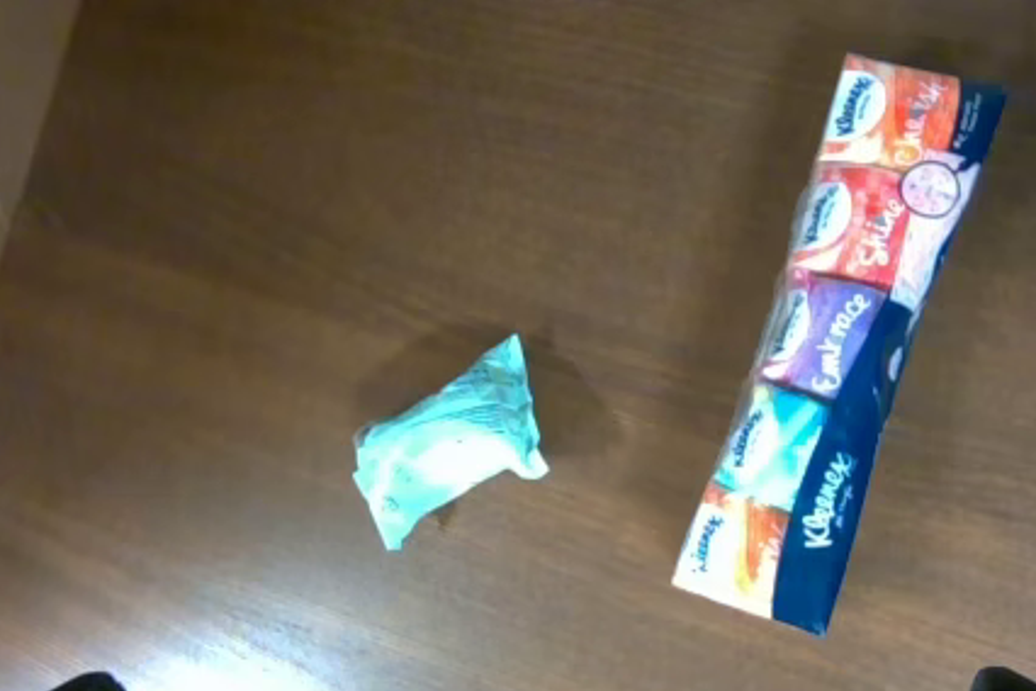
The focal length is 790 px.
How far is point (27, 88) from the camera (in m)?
0.54
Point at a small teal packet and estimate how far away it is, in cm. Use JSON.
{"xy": [468, 436], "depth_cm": 41.8}
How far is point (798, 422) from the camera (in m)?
0.36
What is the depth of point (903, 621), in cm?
39.8
